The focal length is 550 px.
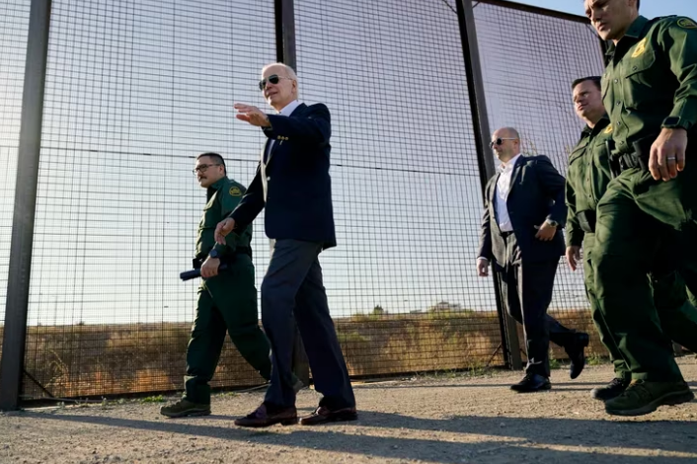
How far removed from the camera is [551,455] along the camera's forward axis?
61.3 inches

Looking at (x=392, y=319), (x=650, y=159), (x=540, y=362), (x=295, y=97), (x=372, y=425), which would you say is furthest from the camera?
(x=392, y=319)

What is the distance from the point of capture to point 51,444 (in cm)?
242

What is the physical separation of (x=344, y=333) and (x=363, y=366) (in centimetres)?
35

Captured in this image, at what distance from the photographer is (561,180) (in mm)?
3773

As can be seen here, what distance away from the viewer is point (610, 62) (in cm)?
226

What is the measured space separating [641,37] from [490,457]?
1.66 m

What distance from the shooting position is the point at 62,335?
397 centimetres

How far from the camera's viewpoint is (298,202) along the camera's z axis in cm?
248

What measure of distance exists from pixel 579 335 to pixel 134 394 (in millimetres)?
3264

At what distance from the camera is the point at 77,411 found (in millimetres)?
3723

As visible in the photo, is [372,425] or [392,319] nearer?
[372,425]

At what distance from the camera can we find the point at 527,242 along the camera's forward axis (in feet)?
12.1

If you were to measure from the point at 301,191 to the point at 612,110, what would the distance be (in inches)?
52.8

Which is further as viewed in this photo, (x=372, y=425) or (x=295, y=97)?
(x=295, y=97)

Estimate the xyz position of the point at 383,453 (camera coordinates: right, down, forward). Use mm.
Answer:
(110, 693, 1715)

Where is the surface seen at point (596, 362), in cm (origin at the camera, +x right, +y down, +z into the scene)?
(257, 135, 568)

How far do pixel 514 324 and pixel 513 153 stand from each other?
2.04 meters

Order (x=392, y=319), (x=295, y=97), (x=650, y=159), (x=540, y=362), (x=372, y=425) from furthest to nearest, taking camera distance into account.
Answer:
(x=392, y=319) → (x=540, y=362) → (x=295, y=97) → (x=372, y=425) → (x=650, y=159)

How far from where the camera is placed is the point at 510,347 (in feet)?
17.4

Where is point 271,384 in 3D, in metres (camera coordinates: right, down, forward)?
(-0.33, 0.65, 2.35)

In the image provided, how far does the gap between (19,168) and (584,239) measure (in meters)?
3.83
